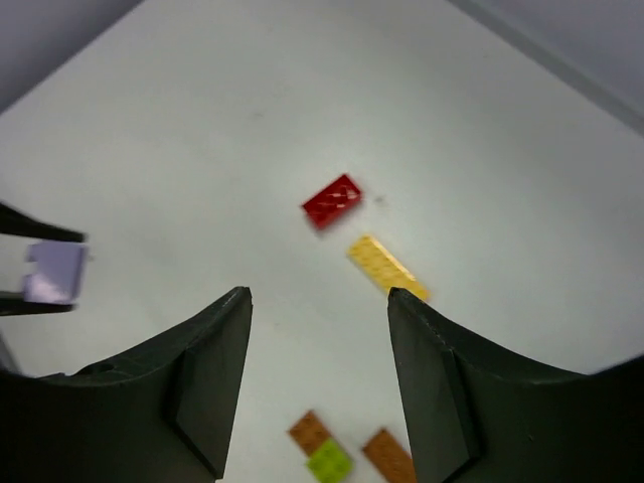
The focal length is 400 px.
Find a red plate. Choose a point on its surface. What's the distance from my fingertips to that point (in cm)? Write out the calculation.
Where the fingertips would meet: at (318, 295), depth ≈ 14.9 cm
Red plate: at (333, 200), depth ≈ 43.8 cm
Ahead = object depth - fingertip depth = 43.8 - 14.9 = 28.9 cm
Right of the fingertips ≈ 1.7 cm
Down from the fingertips ≈ -6.4 cm
Distance = √(ahead² + right² + down²) = √(28.9² + 1.7² + (-6.4)²) = 29.6 cm
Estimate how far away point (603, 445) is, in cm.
4.0
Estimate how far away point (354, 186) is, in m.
0.437
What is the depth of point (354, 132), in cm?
47.8
